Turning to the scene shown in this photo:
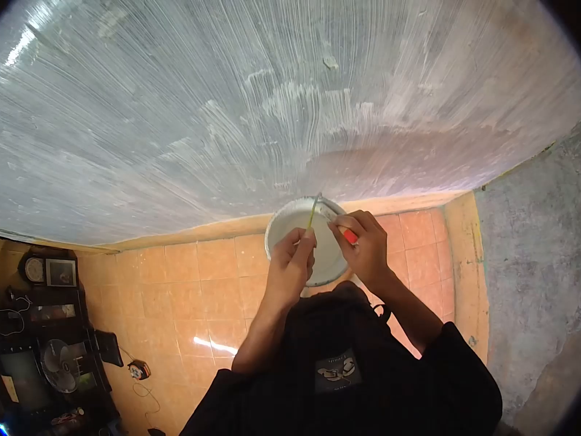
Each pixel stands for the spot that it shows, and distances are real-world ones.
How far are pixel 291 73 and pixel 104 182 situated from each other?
55.0cm

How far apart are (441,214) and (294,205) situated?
159.3 cm

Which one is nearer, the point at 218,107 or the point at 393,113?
the point at 218,107

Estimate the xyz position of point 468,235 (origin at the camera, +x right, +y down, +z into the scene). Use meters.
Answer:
(1.287, 0.113, 1.232)

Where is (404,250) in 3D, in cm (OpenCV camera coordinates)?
(83.1, 22.9, 146.8)

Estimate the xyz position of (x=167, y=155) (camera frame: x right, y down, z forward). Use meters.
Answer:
(-0.276, -0.144, 0.439)

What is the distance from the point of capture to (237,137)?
1.435 ft

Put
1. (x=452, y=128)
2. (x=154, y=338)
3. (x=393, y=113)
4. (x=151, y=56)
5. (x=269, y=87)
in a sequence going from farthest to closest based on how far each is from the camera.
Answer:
1. (x=154, y=338)
2. (x=452, y=128)
3. (x=393, y=113)
4. (x=269, y=87)
5. (x=151, y=56)

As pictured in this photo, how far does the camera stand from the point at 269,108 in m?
0.363

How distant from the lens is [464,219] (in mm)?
1252

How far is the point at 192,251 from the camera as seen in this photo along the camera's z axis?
4.970 feet

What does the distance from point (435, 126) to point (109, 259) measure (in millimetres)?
2330

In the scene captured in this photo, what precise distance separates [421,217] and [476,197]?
0.492m

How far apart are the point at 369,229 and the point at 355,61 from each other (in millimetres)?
260

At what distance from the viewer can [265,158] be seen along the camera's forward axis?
21.74 inches

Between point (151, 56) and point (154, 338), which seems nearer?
point (151, 56)

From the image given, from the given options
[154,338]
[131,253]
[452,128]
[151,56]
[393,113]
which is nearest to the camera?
[151,56]

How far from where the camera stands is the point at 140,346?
1325 mm

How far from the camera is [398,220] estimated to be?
1.504m

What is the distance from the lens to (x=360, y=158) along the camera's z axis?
2.024 ft

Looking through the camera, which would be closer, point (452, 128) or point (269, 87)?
point (269, 87)

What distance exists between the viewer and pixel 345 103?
373 millimetres

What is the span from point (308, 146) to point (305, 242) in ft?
0.937
